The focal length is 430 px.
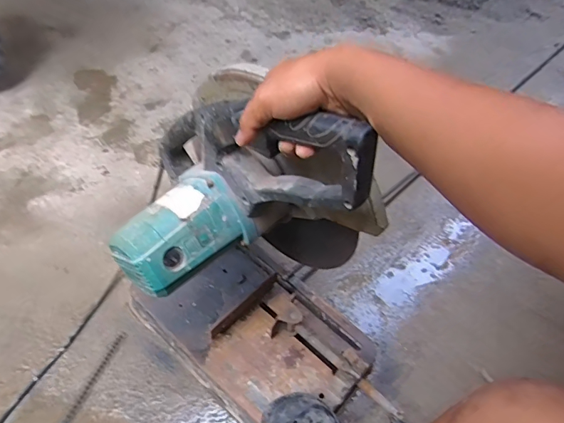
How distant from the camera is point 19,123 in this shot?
1.142 m

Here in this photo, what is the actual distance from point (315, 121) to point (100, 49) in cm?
118.3

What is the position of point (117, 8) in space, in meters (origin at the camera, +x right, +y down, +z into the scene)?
(-0.546, -0.662, 1.489)

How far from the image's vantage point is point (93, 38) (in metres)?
1.373

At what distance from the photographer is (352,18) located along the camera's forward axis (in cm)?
160.4

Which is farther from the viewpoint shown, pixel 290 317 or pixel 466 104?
pixel 290 317

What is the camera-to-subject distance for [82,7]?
4.990ft

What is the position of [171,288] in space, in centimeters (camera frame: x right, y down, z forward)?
(-13.6, 9.6, 52.2)

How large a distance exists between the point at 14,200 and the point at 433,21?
149.1 centimetres

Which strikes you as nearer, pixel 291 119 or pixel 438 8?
pixel 291 119

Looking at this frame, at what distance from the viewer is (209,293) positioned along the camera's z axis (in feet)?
2.681

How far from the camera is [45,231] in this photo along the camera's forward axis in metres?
0.954

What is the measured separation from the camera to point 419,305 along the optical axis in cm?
91.7

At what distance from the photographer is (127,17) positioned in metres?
1.460

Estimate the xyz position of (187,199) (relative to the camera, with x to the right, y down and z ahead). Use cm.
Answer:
(-11.9, -1.4, 54.3)

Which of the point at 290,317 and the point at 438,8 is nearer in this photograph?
the point at 290,317

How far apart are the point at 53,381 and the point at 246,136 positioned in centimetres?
63.6

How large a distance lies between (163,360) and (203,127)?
1.616 feet

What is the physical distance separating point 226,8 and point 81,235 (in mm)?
1033

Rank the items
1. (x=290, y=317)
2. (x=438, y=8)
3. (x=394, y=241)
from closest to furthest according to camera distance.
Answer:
(x=290, y=317), (x=394, y=241), (x=438, y=8)

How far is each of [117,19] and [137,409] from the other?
1226mm

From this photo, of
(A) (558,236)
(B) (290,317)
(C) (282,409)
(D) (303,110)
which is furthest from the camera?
(B) (290,317)

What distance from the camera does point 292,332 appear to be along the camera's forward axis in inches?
30.17
